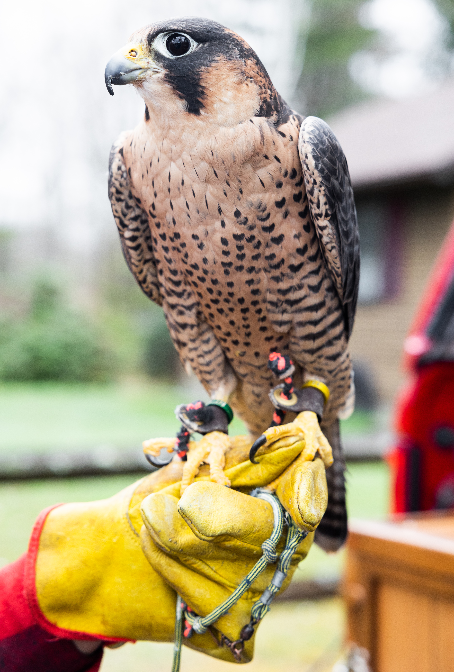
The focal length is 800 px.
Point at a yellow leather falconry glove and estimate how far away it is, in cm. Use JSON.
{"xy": [174, 552], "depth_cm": 52.9}
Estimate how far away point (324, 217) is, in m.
0.584
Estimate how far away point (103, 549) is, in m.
0.558
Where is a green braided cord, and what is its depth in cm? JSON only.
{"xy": [253, 574], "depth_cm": 53.0}
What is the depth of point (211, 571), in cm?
54.4
